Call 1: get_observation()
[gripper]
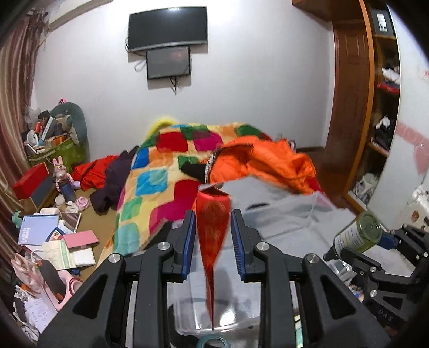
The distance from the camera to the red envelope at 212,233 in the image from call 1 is 107mm.
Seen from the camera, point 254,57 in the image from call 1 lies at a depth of 1373mm.
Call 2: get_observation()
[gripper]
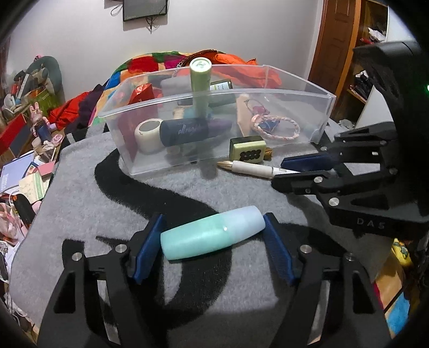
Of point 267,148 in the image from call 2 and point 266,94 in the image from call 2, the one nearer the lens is point 266,94 in the image from call 2.
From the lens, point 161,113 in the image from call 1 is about 1505mm away.
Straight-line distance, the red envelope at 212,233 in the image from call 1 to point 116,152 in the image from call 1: 1836mm.
